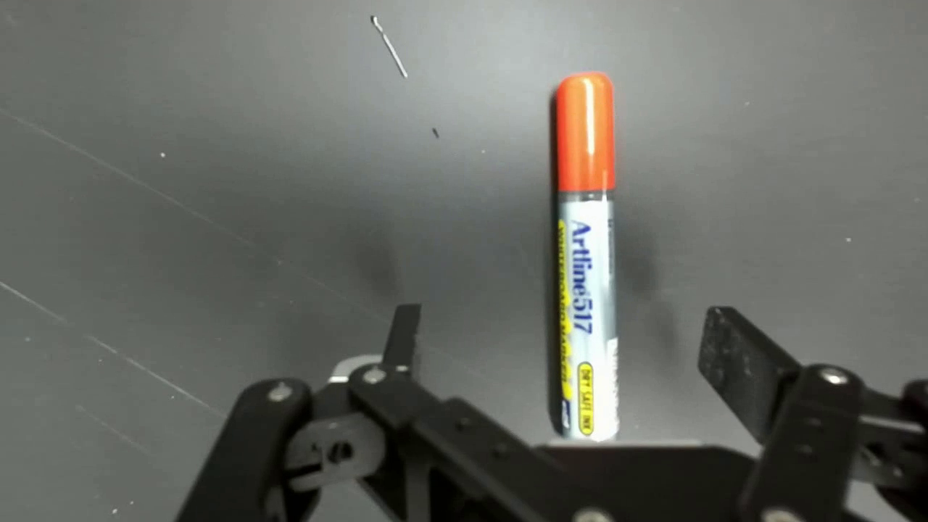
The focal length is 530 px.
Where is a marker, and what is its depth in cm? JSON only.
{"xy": [584, 117], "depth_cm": 16.8}
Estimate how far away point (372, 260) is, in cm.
18.7
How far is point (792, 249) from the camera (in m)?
0.189
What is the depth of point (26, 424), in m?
0.193
